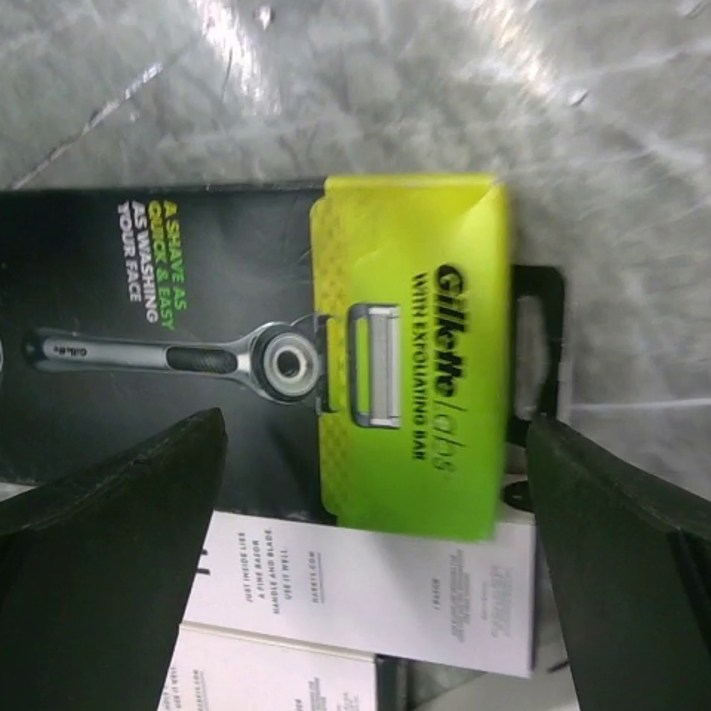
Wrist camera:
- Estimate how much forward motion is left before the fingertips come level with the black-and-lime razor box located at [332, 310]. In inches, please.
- roughly 1.0 in
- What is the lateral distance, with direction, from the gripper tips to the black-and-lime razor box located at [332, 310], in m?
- left by 0.011 m
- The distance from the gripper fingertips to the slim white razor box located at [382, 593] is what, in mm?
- roughly 77 mm
